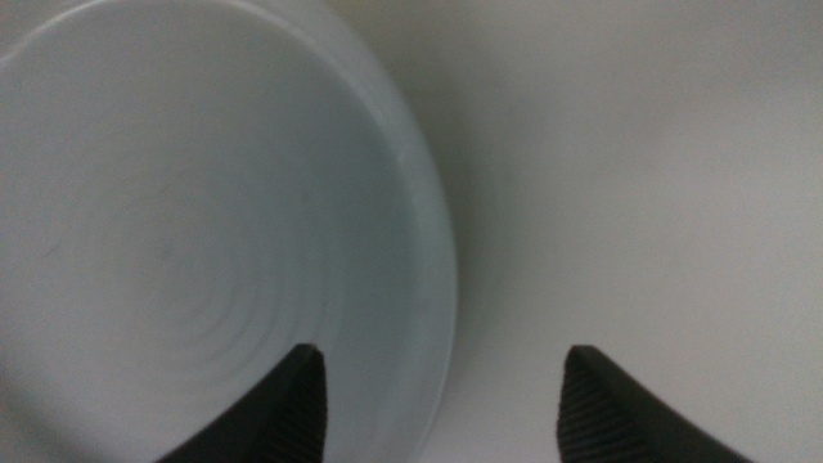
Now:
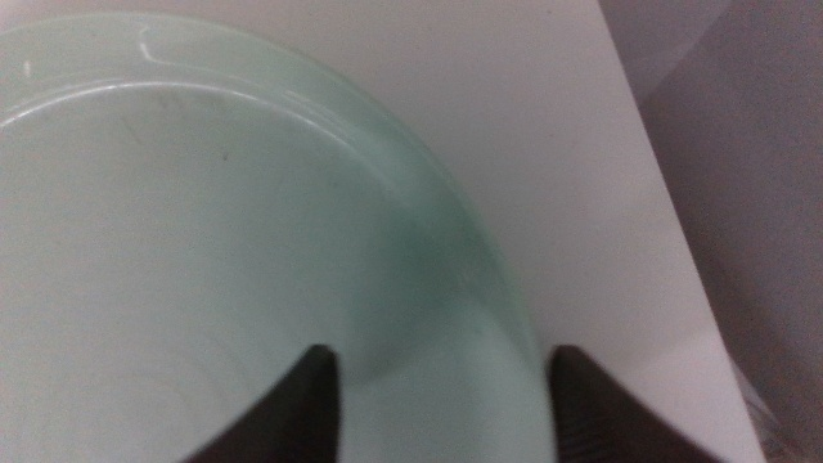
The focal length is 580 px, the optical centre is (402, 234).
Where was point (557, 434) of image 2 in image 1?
on the gripper
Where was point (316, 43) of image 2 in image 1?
out of view
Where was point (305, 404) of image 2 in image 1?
on the gripper
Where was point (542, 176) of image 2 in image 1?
out of view
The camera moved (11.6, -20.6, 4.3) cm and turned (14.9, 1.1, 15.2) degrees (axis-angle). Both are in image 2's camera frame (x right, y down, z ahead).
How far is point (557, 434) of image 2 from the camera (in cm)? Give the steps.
In image 1: it moves with the camera, so can't triangulate
Estimated depth ≈ 10.8 cm
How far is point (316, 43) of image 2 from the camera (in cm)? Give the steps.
In image 1: out of view, so can't triangulate
Estimated depth ≈ 14.1 cm
